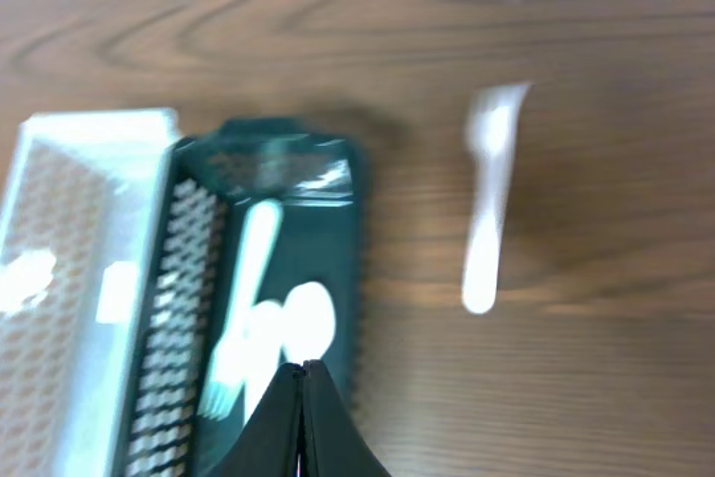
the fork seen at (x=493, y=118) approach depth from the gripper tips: 24.8 centimeters
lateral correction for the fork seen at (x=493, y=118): right
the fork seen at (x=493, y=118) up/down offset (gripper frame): 2.0 centimeters up
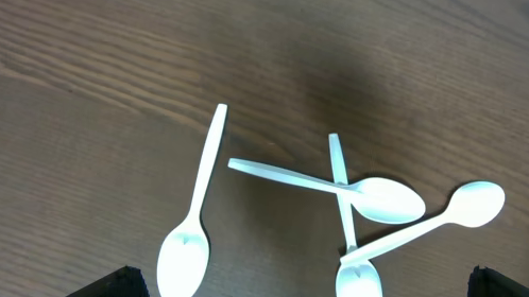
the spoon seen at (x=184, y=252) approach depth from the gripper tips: 13.7 centimeters
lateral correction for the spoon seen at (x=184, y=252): left
